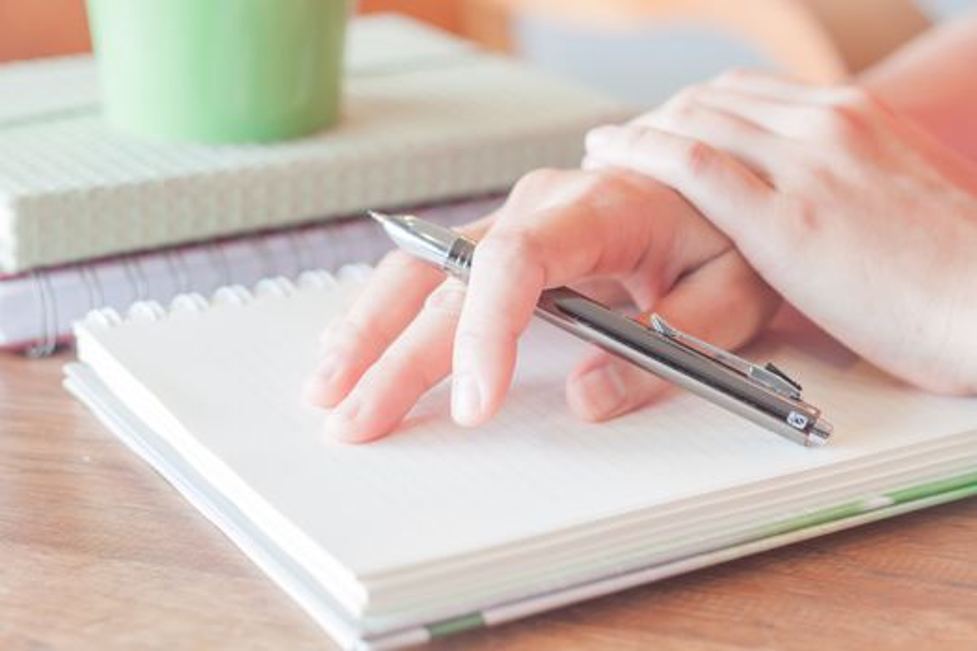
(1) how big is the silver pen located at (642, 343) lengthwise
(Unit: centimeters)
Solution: Estimated 13 centimeters.
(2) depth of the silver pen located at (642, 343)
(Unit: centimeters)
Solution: The depth is 62 centimeters.
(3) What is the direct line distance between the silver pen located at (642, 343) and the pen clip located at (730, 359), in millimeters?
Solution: I get 23 millimeters.
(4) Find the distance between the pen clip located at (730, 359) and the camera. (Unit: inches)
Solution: That's 24 inches.
